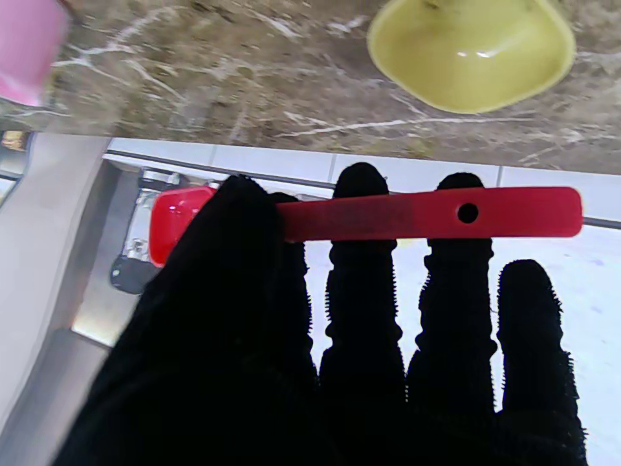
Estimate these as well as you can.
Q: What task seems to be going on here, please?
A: Holding up a red utensil
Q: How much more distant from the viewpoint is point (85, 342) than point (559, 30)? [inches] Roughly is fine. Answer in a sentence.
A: The gap is 20 inches.
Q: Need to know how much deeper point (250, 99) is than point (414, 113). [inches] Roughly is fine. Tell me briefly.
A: Around 2 inches deeper.
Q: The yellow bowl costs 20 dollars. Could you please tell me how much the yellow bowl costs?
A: The yellow bowl costs 20 dollars.
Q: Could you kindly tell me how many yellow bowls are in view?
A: One yellow bowl
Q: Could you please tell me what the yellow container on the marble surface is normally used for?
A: A bowl like this is normally used for holding food or other small items.
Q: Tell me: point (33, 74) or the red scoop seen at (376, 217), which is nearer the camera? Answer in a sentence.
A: The red scoop seen at (376, 217) is nearer the lens.
